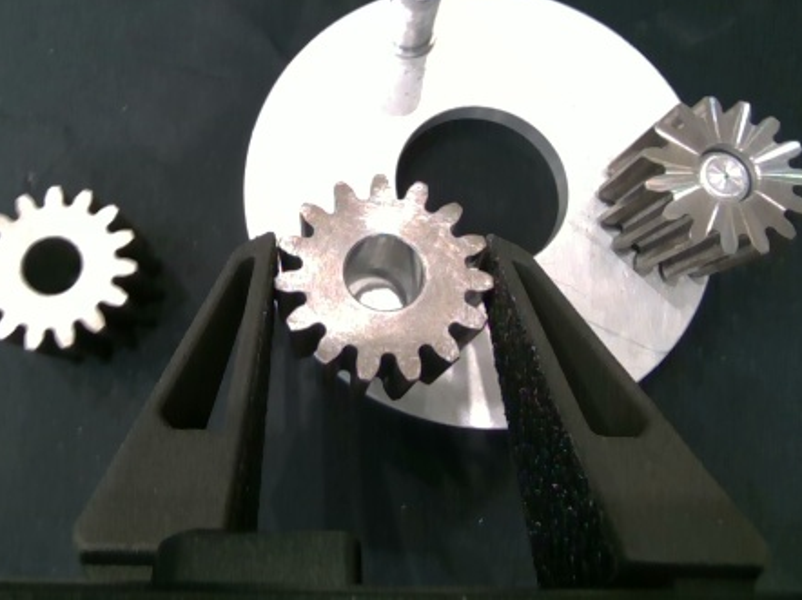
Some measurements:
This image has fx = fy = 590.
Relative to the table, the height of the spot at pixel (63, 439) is 0 millimetres.
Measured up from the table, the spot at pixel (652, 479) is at 91 millimetres.
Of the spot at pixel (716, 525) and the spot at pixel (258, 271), the spot at pixel (716, 525) is higher.
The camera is 164 millimetres above the table.
